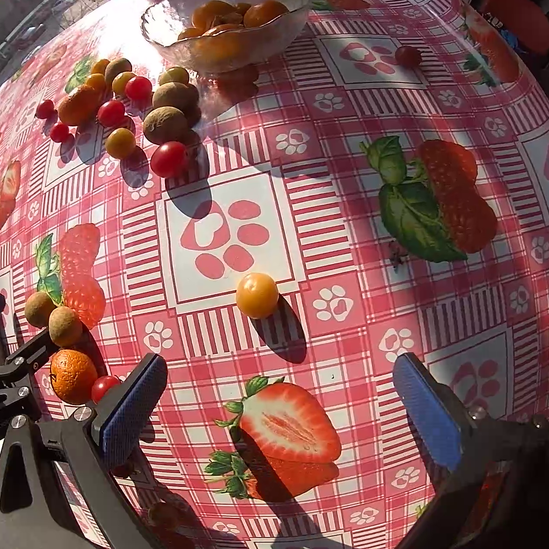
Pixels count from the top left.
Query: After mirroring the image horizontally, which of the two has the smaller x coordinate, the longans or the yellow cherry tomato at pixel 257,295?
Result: The yellow cherry tomato
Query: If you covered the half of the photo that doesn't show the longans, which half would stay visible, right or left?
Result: Left
